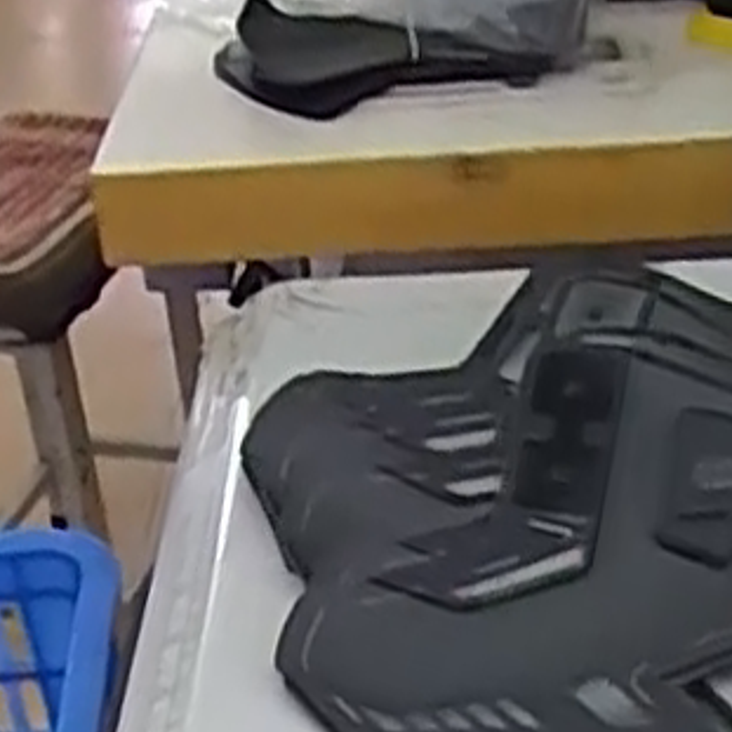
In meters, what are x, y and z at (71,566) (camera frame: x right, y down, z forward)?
(-0.142, 0.096, 0.747)

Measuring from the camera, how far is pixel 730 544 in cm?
46.5

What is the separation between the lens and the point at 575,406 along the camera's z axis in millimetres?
512

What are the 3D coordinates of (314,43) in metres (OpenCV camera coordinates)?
(-0.026, -0.159, 0.792)

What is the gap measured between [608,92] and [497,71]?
5.4 centimetres

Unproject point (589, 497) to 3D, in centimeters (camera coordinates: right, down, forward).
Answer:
(7.0, 4.1, 48.6)

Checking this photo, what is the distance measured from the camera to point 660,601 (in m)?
0.457

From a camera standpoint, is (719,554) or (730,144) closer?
(719,554)

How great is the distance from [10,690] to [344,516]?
36.0cm

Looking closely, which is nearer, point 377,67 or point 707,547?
point 707,547

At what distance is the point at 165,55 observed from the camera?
82.4 cm

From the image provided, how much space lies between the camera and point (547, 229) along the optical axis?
2.346ft

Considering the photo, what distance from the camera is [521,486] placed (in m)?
0.500

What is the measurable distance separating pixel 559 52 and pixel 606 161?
2.95 inches

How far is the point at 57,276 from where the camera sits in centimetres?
128.3

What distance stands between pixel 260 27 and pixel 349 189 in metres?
0.146

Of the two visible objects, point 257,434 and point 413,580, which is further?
point 257,434

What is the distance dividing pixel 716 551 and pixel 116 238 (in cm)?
35.1

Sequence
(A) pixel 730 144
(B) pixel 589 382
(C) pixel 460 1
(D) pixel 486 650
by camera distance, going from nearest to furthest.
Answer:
(D) pixel 486 650 < (B) pixel 589 382 < (A) pixel 730 144 < (C) pixel 460 1

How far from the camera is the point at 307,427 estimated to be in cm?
55.2

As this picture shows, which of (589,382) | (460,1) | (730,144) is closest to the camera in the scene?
(589,382)

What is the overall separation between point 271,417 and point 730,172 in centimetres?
25.2

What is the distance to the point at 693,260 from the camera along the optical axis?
671 millimetres
